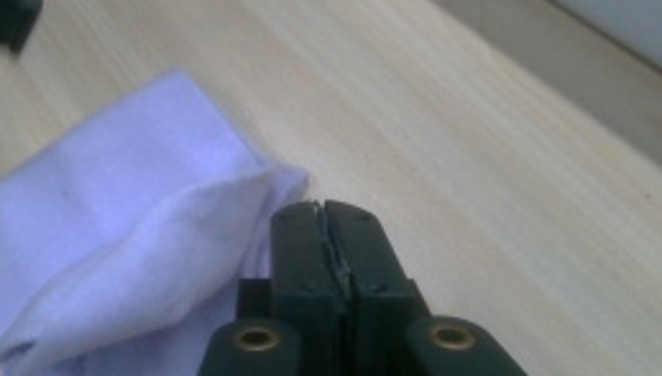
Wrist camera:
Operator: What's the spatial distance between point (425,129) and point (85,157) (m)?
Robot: Roughly 0.108 m
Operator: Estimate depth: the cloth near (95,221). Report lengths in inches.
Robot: Roughly 6.2 in
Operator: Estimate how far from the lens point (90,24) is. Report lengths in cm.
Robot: Roughly 20.3 cm
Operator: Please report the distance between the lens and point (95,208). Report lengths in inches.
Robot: Roughly 6.3 in
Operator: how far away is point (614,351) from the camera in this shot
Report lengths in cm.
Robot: Roughly 14.8 cm
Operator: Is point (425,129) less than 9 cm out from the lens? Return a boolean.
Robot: False
